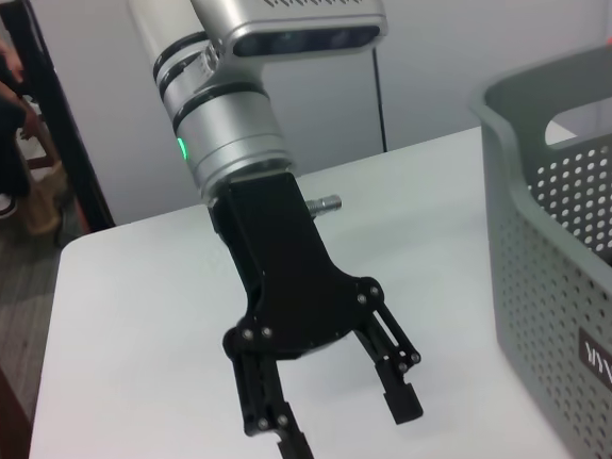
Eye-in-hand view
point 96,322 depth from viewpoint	23.6 in
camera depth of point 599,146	17.9 in
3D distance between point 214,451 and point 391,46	22.6 in
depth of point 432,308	20.8 in
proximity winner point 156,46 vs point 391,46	Point 156,46
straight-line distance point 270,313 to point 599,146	11.2 in
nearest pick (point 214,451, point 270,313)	Point 270,313
